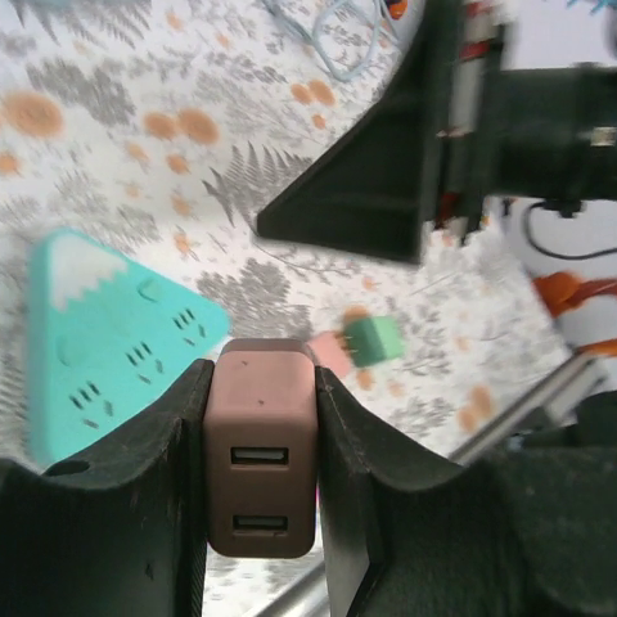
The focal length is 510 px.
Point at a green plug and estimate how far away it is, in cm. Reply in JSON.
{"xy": [373, 337], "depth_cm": 44.5}
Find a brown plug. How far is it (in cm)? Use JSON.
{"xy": [261, 414], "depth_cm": 10.6}
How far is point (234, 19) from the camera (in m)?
0.567
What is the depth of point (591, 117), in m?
0.201
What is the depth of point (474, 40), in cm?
19.4
